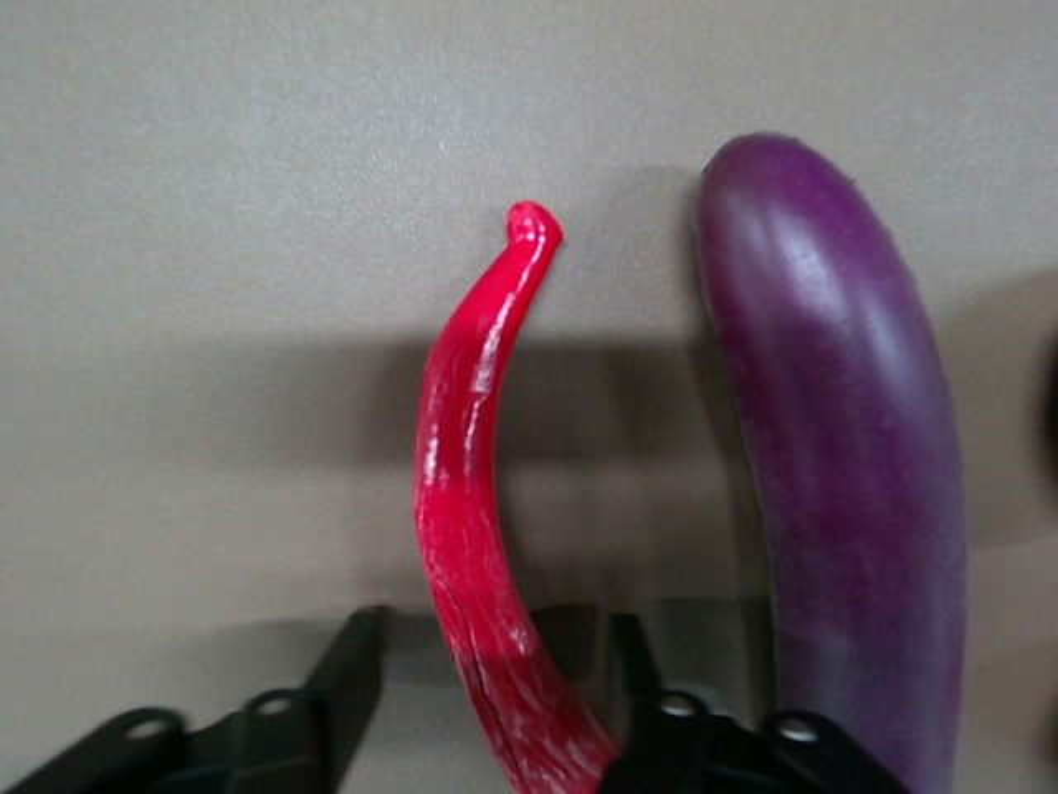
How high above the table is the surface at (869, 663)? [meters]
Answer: 0.033
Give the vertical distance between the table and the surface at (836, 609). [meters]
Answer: 0.030
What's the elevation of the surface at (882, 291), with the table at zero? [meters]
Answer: 0.031
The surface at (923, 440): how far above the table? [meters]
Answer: 0.034
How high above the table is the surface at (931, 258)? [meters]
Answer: 0.000
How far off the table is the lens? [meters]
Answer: 0.141
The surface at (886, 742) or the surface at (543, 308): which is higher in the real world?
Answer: surface at (886, 742)
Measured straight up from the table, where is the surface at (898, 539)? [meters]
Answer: 0.035
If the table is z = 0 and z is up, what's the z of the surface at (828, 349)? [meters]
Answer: 0.032
